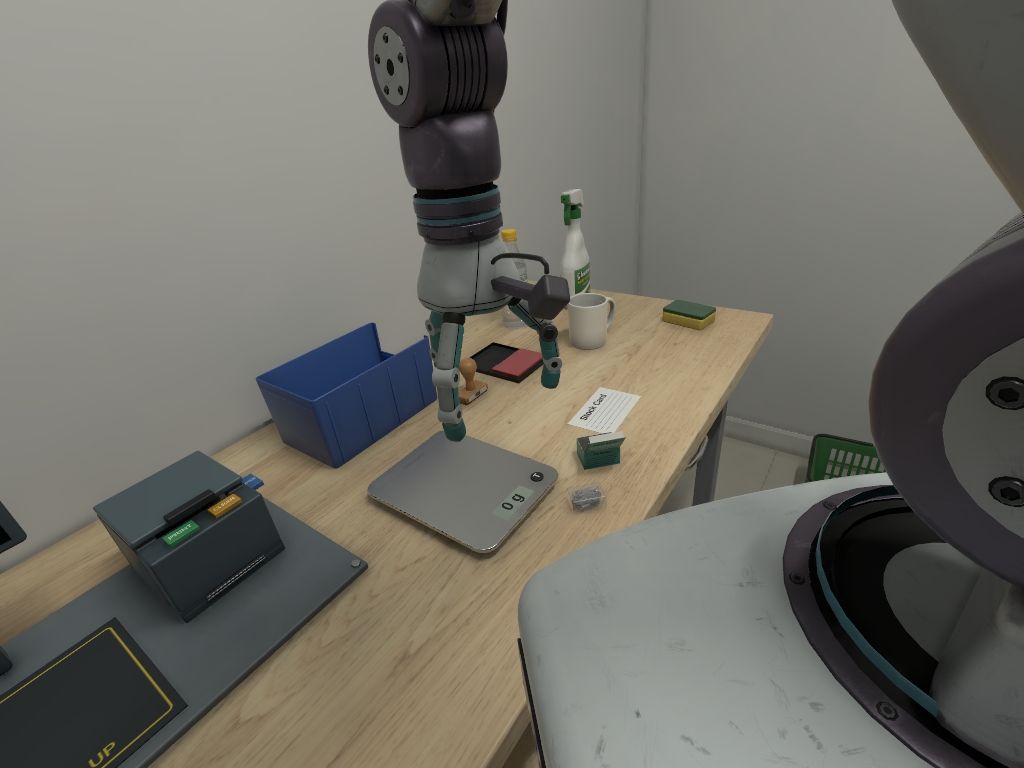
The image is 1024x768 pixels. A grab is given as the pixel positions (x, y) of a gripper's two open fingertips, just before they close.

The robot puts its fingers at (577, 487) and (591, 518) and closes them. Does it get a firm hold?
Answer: Yes

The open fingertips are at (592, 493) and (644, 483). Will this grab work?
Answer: No

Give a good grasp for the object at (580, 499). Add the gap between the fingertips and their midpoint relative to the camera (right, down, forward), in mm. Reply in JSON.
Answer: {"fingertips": [[559, 506], [614, 497]], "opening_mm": 72, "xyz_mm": [96, 151, 653]}

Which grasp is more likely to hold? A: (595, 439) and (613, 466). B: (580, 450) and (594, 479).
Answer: A

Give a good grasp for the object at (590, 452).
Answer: [[575, 458], [632, 445]]

